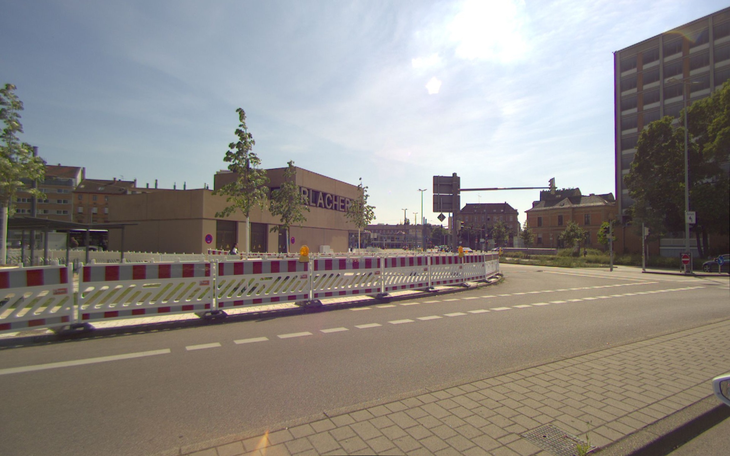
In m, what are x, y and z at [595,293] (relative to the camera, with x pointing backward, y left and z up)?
(-10.52, -6.38, -1.71)

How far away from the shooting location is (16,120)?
1053cm

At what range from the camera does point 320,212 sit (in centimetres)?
3402

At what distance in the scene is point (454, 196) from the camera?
25438mm

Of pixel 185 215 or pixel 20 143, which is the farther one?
pixel 185 215

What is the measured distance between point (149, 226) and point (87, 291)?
11.8m

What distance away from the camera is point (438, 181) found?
25.2 metres

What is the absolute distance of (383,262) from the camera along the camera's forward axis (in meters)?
10.2

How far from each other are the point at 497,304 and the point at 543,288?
4070 millimetres

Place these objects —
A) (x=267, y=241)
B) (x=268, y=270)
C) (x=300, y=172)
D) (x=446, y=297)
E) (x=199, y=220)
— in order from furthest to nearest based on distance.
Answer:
(x=300, y=172) → (x=267, y=241) → (x=199, y=220) → (x=446, y=297) → (x=268, y=270)

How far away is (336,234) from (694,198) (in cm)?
3590

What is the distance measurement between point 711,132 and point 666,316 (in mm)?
44801

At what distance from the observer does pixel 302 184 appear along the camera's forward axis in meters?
31.6

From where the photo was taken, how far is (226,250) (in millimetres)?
20102

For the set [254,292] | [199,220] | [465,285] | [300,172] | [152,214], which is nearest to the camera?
[254,292]

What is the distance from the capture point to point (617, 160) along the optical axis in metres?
71.7

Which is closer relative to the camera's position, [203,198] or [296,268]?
[296,268]

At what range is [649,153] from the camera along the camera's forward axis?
43219 millimetres

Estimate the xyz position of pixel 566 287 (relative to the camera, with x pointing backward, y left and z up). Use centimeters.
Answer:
(-1240, -659, -179)

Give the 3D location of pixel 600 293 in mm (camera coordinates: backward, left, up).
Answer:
(-10723, -6681, -1728)

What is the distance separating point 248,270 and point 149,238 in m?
19.7

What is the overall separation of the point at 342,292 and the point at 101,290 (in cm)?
989

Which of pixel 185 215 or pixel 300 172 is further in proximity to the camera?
pixel 300 172
